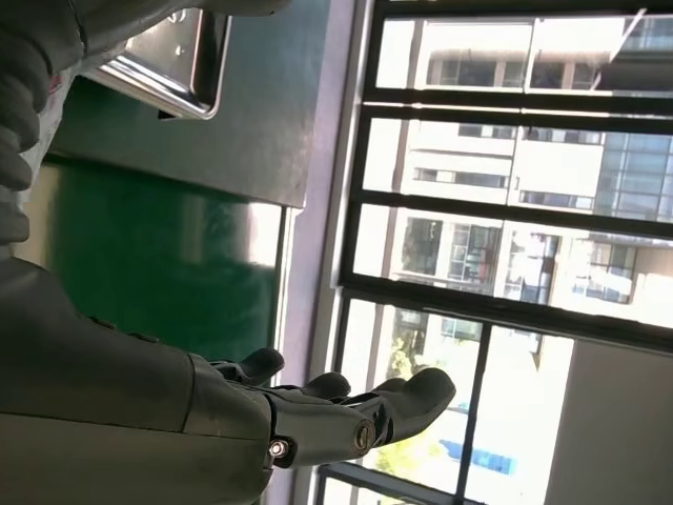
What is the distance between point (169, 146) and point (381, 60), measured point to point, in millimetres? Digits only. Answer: 2113
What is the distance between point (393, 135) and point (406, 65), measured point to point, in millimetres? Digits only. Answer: 353
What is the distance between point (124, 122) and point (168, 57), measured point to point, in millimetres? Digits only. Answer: 94
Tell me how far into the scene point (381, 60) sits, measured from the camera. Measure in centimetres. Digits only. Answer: 234.8
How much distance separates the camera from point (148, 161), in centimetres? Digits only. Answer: 44.9
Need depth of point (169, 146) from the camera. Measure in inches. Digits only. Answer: 18.5
